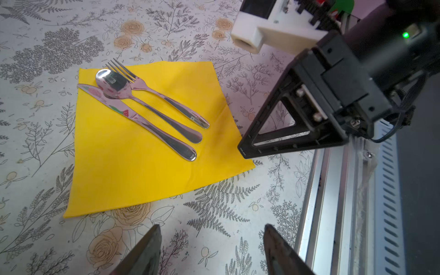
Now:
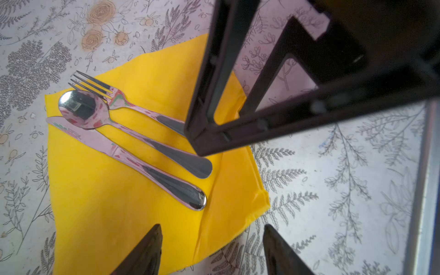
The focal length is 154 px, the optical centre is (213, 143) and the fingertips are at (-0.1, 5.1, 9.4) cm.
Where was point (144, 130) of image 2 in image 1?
[158, 107]
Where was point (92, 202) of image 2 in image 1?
[110, 146]
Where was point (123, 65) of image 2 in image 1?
[146, 64]
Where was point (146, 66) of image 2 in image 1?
[163, 69]
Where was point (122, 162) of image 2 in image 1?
[138, 124]
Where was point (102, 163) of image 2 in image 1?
[121, 122]
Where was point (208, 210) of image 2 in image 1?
[198, 162]
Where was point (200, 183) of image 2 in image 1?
[193, 145]
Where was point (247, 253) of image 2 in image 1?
[219, 190]
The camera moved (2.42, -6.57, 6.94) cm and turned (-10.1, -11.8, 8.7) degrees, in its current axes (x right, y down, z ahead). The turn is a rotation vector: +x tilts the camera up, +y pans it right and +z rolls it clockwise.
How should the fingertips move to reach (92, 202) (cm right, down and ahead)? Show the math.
Same point in image 1: (110, 146)
Lens distortion: small
Without the rotation = (110, 146) rotated by (10.1, 11.8, -8.7) degrees = (150, 132)
Parallax in y = 132 - 202 = -70 px
Pixels from centre = 132 - 143 = -11 px
Depth = (focal length * move down - pixels from centre * move ahead) / parallax = (154 * (-6.57) - (-11) * 6.94) / (-70) = (-1011.78 - (-76.34)) / (-70) = -935.44 / (-70) = 13.4 cm
Right of the camera ≈ -10.5 cm
Down from the camera ≈ 4.7 cm
Offset = (right, down, depth) - fingertips = (-10.5, 4.7, 13.4) - (-0.1, 5.1, 9.4) = (-10.4, -0.4, 4.0) cm
Between the fingers? no
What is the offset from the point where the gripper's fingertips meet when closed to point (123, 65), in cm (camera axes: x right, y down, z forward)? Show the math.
Same point in image 1: (146, 64)
Lens distortion: small
Without the rotation = (146, 64) rotated by (10.1, 11.8, -8.7) degrees = (163, 43)
Parallax in x = 163 - 123 = 40 px
Pixels from centre = 163 - 213 = -50 px
Depth = (focal length * move right - pixels from centre * move ahead) / parallax = (154 * 2.42 - (-50) * 6.94) / 40 = (372.68 - (-347)) / 40 = 719.68 / 40 = 18.0 cm
Right of the camera ≈ -10.5 cm
Down from the camera ≈ -8.7 cm
Offset = (right, down, depth) - fingertips = (-10.5, -8.7, 18.0) - (-0.1, 5.1, 9.4) = (-10.4, -13.8, 8.6) cm
Between the fingers? no
